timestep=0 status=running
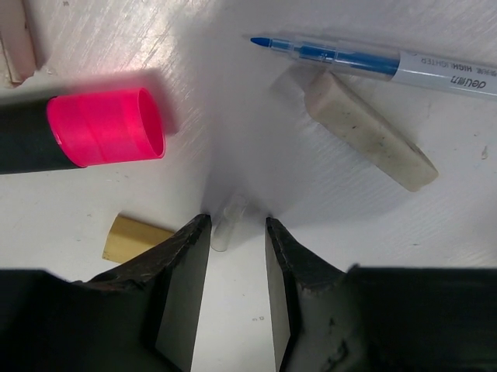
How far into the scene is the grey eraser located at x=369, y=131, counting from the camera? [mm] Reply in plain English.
Looks like 97 millimetres.
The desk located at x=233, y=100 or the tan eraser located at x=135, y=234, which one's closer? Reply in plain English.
The desk is closer.
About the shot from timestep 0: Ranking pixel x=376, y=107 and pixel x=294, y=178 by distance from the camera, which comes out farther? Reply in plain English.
Pixel x=294, y=178, it's more distant.
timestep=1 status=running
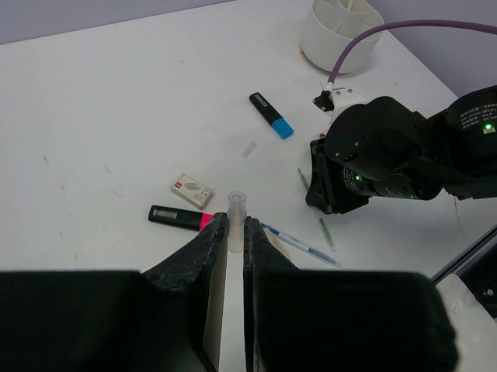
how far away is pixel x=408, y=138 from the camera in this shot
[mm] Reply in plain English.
251 millimetres from the camera.
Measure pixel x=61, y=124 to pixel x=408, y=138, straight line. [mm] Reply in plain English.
Looks like 483 millimetres.
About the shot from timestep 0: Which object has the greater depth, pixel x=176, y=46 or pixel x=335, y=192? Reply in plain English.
Pixel x=335, y=192 is the farther one.
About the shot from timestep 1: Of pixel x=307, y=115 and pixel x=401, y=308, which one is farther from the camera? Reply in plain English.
I think pixel x=307, y=115.
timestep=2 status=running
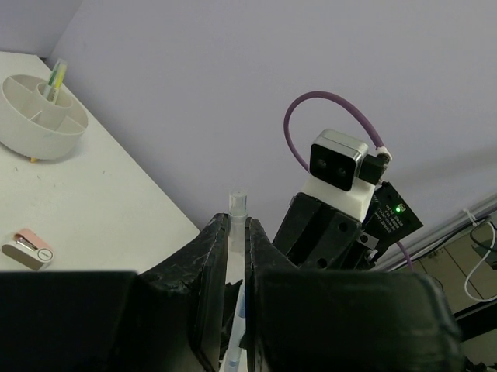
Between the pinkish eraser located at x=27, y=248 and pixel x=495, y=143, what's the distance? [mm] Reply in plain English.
Estimated: 887 millimetres.
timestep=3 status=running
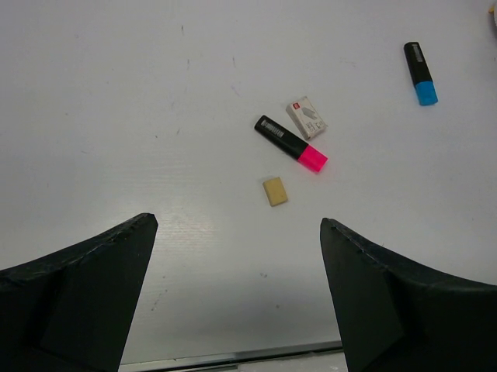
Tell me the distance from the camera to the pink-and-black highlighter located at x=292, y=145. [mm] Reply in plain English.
398 millimetres, roughly.
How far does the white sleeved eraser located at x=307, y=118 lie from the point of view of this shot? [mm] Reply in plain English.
410 millimetres.
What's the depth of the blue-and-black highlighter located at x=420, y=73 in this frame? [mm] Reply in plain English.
It's 455 millimetres away.
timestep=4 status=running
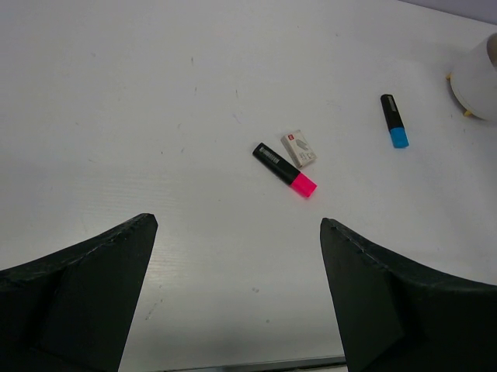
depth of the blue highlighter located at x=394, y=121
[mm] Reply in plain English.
531 millimetres.
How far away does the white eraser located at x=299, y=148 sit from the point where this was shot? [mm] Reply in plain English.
Approximately 458 millimetres.
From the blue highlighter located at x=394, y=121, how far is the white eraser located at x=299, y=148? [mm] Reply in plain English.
Roughly 202 millimetres in a straight line.
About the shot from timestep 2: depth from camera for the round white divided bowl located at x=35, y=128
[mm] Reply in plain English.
Close to 513 millimetres.
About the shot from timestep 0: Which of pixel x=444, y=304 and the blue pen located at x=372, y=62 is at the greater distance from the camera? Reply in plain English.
The blue pen located at x=372, y=62 is further away.
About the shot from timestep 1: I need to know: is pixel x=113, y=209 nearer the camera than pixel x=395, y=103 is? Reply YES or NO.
NO
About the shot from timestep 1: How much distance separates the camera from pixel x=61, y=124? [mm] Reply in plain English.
Estimated at 472 millimetres.
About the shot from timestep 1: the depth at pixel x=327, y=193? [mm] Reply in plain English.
398 millimetres from the camera.
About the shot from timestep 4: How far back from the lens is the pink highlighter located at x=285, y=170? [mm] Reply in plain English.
Somewhere near 439 millimetres.
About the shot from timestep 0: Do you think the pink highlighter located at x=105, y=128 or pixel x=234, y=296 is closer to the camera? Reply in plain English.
The pink highlighter located at x=105, y=128 is the nearer one.
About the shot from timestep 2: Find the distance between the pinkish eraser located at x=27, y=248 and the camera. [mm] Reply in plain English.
That's 444 millimetres.
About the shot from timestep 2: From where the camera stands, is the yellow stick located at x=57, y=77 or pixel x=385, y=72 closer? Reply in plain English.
It's the yellow stick located at x=57, y=77.
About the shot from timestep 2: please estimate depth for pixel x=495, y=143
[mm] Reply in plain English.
Looks like 635 millimetres.
